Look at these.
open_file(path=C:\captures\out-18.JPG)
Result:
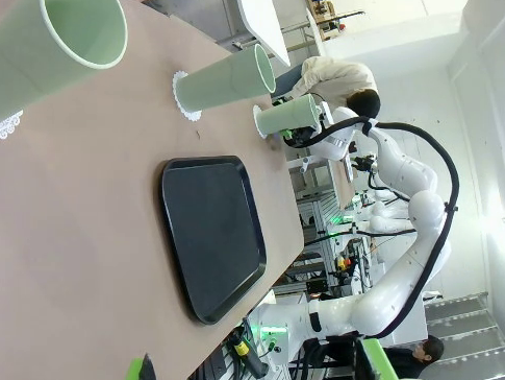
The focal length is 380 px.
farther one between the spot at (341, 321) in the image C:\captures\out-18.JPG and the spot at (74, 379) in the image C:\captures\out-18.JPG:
The spot at (341, 321) in the image C:\captures\out-18.JPG.
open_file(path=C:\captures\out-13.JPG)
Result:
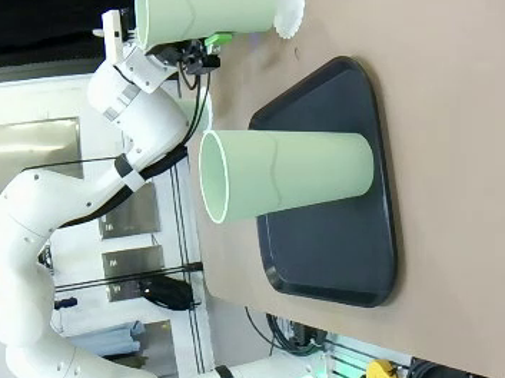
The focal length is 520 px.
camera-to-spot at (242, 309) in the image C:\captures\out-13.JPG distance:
359.1cm.
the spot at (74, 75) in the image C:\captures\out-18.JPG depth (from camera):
21.8cm.
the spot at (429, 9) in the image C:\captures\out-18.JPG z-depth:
407.6cm.
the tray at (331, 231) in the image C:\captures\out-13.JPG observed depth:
60.0cm.
